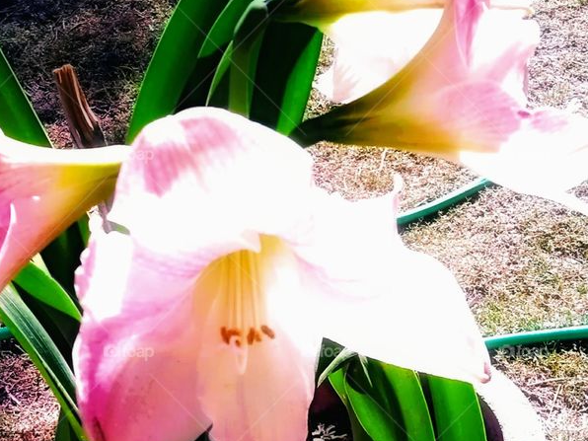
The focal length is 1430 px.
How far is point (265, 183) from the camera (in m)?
0.482
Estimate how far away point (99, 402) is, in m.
0.504
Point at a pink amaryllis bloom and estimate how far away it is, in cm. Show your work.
Position in the image: (245, 298)
Opposite edges: (86, 313), (453, 279)
Apparent span = √((453 − 86)² + (313 − 279)²) = 369 px
Actual span ≈ 13.3 cm
Depth = focal length × actual span / apparent span = 1430 × 13.3 / 369 = 51.5 cm
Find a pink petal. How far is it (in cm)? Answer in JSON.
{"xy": [4, 200], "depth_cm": 52.2}
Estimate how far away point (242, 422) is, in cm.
53.4
